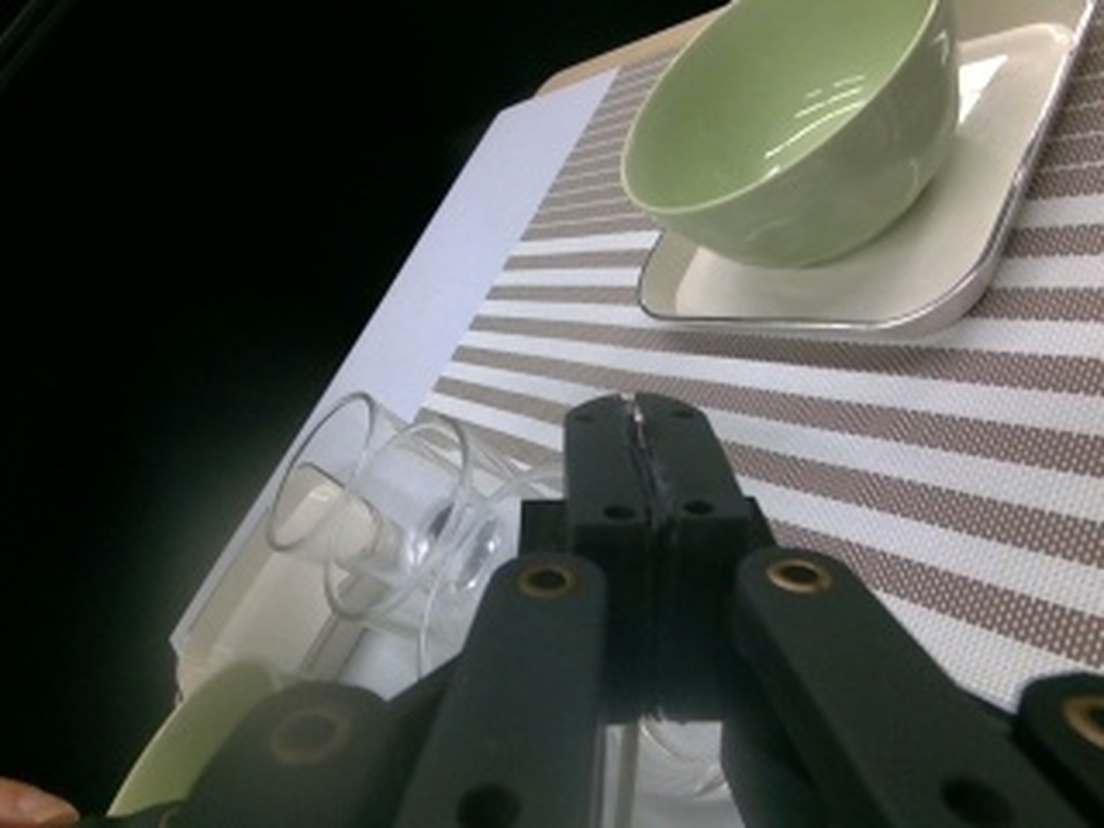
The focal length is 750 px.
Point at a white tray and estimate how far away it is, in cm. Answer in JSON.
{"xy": [891, 291], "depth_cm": 25.3}
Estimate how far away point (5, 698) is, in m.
1.069
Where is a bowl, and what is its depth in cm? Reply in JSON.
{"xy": [791, 132], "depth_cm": 30.9}
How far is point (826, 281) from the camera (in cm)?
27.6
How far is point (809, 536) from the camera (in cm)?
23.1
